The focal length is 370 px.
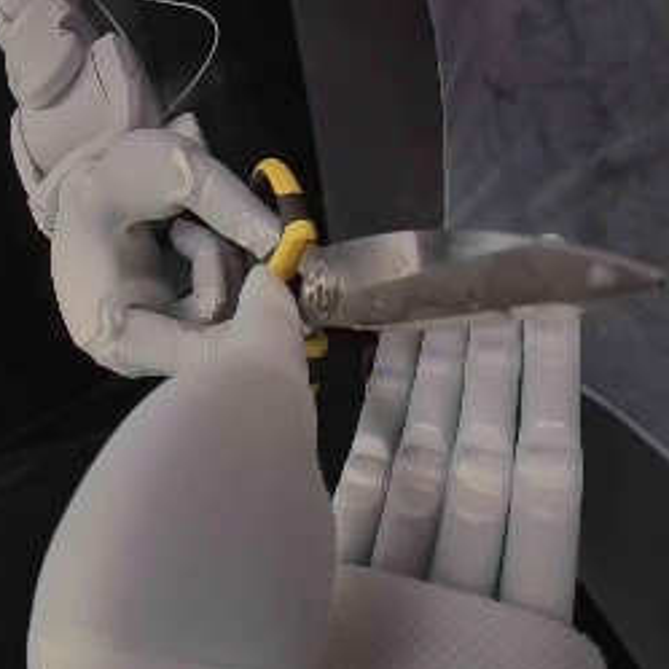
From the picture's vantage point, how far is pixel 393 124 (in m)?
0.40

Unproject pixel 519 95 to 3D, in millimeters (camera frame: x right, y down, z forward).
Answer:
(131, -135, 221)

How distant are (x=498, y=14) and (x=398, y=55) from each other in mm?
148

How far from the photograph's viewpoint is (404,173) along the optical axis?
0.40m

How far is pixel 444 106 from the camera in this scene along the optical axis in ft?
0.99

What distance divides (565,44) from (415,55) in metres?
0.17

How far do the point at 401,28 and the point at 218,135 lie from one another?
0.81m

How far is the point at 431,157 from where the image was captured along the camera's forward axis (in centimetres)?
34.5

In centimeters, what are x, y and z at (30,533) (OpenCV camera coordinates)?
(-92.5, 47.1, 78.0)

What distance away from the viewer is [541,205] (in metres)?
0.23

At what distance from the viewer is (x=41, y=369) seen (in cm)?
111.7

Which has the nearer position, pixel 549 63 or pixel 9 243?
pixel 549 63

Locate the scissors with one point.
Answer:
(476, 278)

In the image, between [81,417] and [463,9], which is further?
[81,417]

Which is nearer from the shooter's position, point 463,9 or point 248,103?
point 463,9

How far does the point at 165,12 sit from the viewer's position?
0.79 metres

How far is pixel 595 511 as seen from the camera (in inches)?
9.11

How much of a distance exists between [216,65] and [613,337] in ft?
3.46
